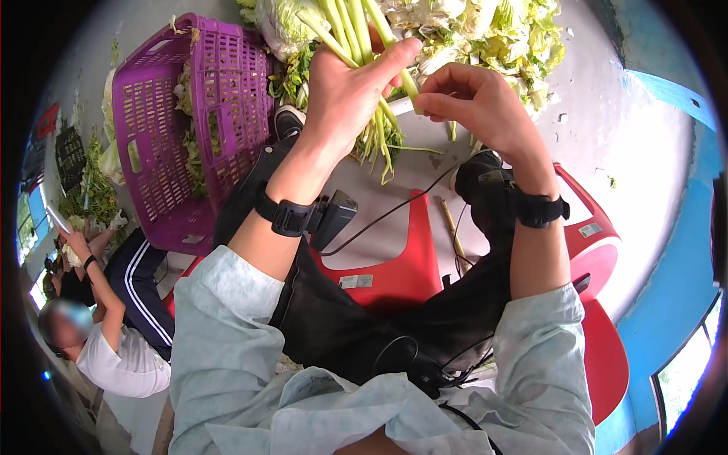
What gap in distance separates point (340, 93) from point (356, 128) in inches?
1.35

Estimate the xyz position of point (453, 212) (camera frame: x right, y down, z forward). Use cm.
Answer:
(29.6, -7.2, 82.5)

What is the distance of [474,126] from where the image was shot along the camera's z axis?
192 millimetres

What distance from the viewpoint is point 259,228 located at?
211 mm

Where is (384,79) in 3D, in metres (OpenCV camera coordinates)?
(0.009, -0.128, 0.167)

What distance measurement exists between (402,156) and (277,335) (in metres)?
0.639

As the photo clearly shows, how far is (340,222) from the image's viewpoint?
0.255 metres

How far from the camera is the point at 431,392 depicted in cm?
37.2

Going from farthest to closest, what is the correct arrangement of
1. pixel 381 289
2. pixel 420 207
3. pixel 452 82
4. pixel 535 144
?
pixel 420 207
pixel 381 289
pixel 452 82
pixel 535 144

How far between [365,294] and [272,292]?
24.8 cm

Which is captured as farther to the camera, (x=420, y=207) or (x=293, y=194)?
(x=420, y=207)

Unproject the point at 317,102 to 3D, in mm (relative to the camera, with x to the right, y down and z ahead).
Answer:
(-47, -109, 171)

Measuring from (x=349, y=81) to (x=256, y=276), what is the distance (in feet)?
0.687

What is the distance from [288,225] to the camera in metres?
0.217

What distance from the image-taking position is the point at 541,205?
0.629 feet

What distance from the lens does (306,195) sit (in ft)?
0.701

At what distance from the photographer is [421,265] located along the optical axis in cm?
53.7

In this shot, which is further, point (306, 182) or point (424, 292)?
point (424, 292)

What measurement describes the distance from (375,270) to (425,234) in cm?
20.5

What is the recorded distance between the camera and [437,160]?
2.432ft

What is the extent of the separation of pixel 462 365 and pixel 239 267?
0.407 m

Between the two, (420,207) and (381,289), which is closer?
(381,289)

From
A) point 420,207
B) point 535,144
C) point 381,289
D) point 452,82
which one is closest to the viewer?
point 535,144
